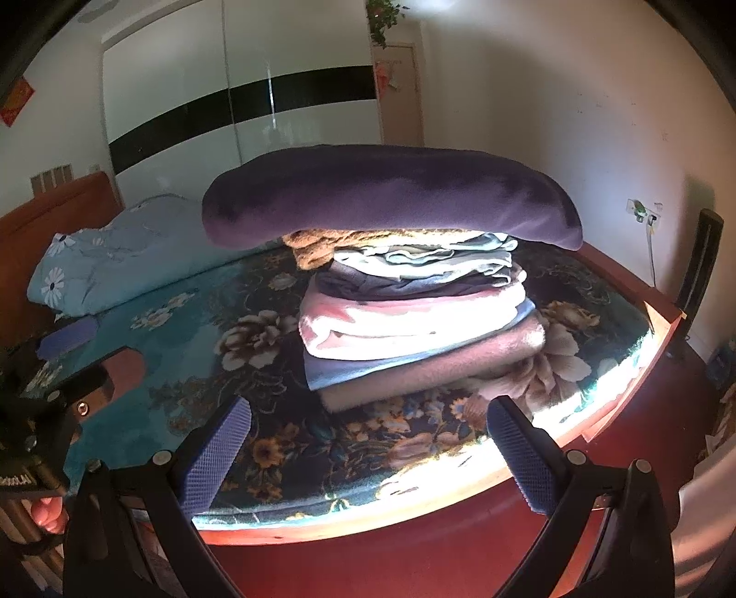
Could you figure out which of the dark purple folded garment at pixel (x=391, y=197) and the bed at pixel (x=193, y=331) is farther away?
(a) the bed
(b) the dark purple folded garment
a
Guess how far the spot at (x=318, y=349) is from the lens.
(a) 686mm
(b) 315mm
(c) 465mm
(d) 1013mm
b
Which is the more faraway one, the spot at (x=263, y=375) or the spot at (x=417, y=378)?
(a) the spot at (x=417, y=378)
(b) the spot at (x=263, y=375)
b
